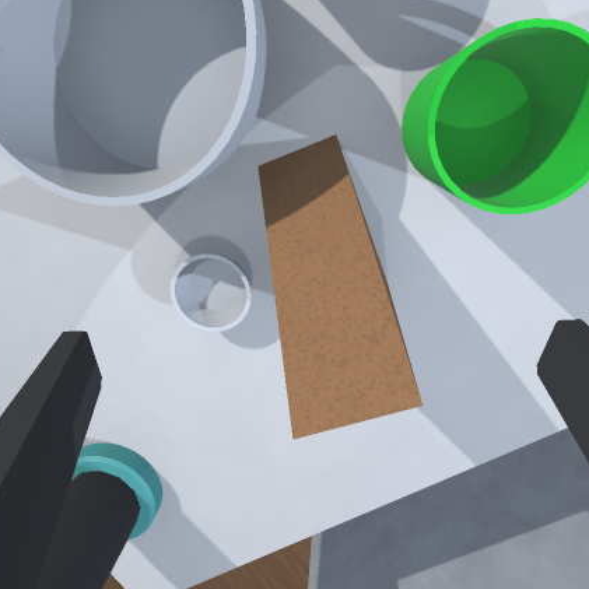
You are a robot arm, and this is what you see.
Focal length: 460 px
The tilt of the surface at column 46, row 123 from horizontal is 82°.
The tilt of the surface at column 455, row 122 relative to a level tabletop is 0°.
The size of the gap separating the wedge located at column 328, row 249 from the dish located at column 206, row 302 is 31 millimetres.
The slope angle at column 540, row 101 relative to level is 90°.
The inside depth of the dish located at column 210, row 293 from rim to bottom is 18 millimetres.
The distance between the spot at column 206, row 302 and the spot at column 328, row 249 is 127 millimetres.
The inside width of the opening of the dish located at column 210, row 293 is 50 millimetres.
